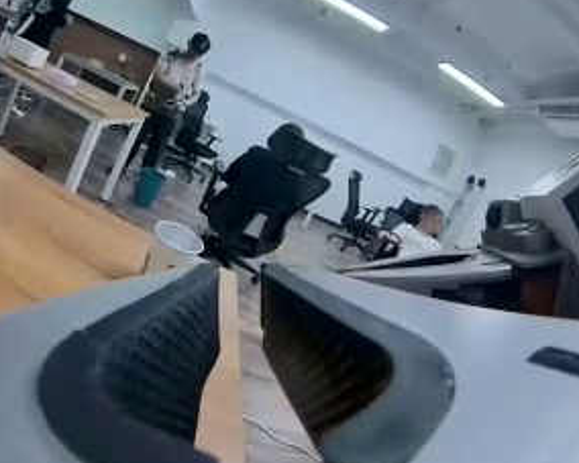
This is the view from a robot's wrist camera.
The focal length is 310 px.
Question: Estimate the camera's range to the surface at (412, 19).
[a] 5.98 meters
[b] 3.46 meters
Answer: b

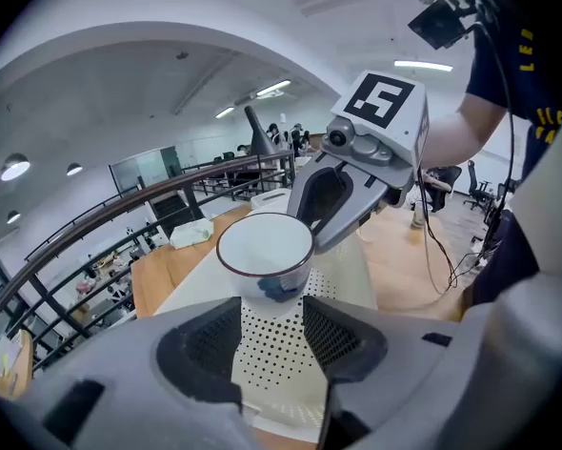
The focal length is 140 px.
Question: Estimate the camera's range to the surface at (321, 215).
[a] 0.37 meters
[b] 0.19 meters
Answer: b

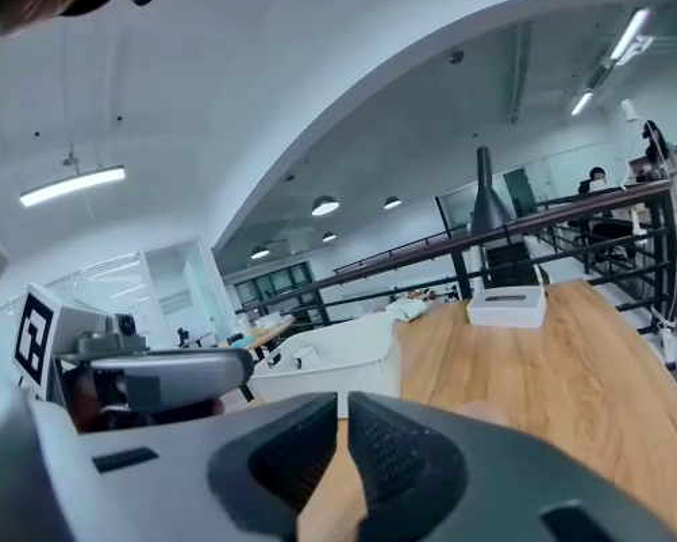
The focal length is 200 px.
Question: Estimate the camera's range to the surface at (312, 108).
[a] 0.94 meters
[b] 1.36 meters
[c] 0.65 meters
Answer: b

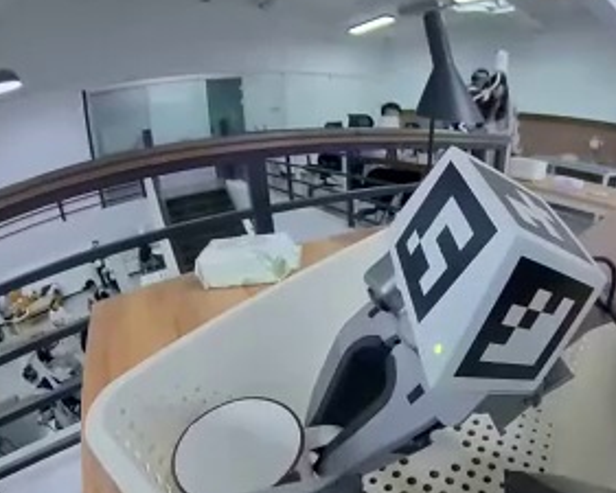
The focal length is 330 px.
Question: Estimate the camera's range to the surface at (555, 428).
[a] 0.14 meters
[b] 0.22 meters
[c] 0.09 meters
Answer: b

